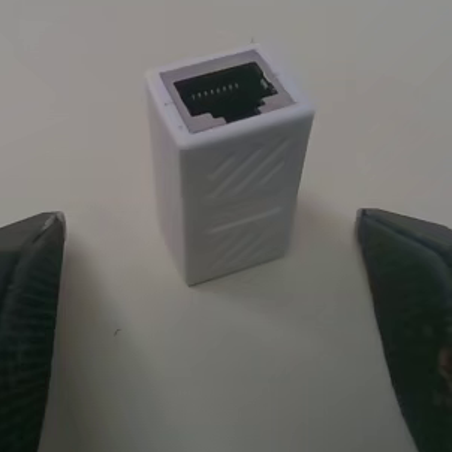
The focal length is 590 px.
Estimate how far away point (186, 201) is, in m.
0.09
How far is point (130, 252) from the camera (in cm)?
10.6
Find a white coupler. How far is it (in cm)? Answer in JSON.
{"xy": [228, 175], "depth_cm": 8.7}
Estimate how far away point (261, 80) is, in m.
0.09
